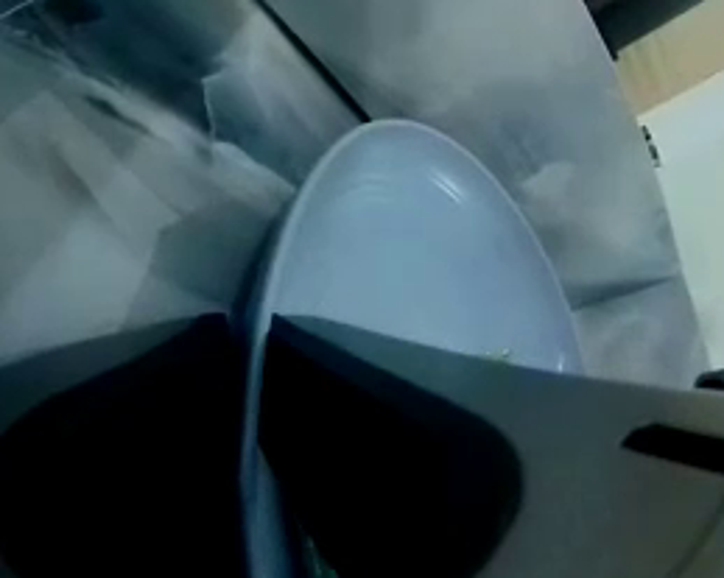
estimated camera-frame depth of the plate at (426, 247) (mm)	215
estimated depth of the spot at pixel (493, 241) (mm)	237
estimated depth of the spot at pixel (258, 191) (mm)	145
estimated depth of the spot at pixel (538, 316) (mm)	250
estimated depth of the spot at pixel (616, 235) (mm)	289
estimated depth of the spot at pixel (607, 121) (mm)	218
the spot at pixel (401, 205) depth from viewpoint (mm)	199
